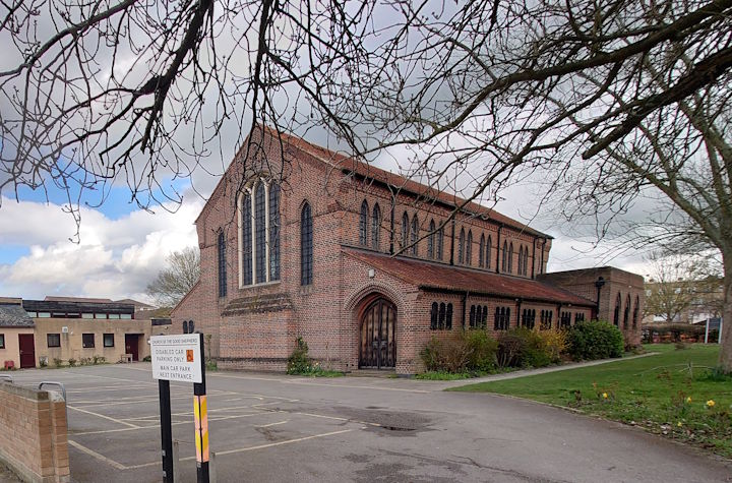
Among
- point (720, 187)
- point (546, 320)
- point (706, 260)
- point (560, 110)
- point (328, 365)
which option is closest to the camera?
point (560, 110)

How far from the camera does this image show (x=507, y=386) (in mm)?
14453

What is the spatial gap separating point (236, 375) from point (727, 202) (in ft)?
69.7

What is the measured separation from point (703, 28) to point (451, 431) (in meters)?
7.22

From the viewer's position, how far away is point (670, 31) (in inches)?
161

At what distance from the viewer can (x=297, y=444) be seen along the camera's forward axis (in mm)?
7777

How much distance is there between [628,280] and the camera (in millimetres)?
36125

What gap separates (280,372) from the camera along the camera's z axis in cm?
2295

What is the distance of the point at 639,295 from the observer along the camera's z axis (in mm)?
37750

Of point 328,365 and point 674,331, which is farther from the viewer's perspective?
point 674,331

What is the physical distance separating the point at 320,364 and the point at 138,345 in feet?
108

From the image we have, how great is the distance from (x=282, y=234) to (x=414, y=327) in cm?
913

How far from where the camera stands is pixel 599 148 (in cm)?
489

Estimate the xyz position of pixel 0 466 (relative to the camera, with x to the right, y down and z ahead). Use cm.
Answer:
(-533, 328, 682)

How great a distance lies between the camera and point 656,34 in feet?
13.7

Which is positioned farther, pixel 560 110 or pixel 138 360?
pixel 138 360

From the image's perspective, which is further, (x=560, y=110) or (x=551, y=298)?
(x=551, y=298)

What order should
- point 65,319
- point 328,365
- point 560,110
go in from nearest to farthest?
1. point 560,110
2. point 328,365
3. point 65,319

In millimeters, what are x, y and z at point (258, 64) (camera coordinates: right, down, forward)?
(-910, -1501, 3965)

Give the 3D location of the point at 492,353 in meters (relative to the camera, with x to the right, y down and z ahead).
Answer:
(5.54, 4.89, 20.44)

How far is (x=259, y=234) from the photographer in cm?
2638

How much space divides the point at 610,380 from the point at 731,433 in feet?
24.7

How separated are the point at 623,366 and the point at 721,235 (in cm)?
1021
